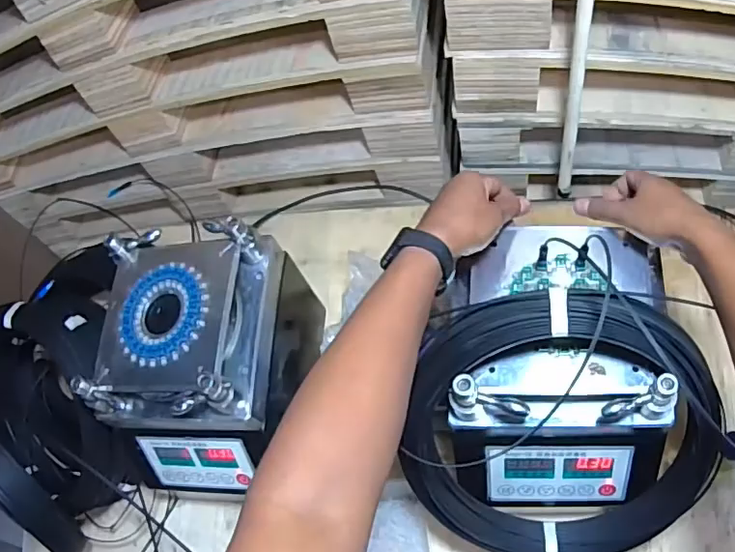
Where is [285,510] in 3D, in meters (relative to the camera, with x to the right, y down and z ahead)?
(-0.050, 0.125, 0.309)

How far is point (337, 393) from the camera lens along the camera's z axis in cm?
36.8

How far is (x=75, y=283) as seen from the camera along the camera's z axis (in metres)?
0.933

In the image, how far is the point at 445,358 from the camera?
509mm

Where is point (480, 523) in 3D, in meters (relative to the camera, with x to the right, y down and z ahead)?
(0.112, 0.260, 0.579)

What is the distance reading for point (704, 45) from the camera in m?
0.722

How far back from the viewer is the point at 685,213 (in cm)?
45.8

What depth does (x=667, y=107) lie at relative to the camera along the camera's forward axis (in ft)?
2.732

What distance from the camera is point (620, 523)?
561 millimetres

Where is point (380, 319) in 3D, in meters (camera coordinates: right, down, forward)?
(0.009, 0.030, 0.412)

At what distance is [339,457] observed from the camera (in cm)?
34.3

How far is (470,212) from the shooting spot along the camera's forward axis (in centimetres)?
51.8
